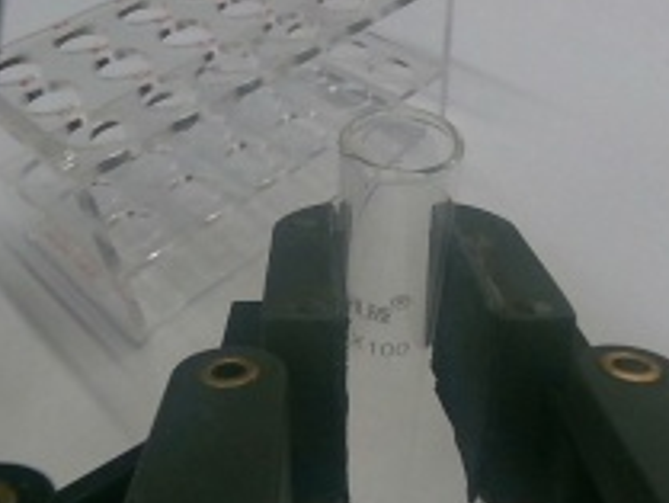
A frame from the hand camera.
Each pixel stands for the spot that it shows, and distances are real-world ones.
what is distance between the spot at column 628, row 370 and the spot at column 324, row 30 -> 175mm
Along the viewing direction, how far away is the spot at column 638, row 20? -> 350mm
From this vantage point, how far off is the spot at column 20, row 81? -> 211mm
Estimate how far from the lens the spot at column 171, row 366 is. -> 219mm
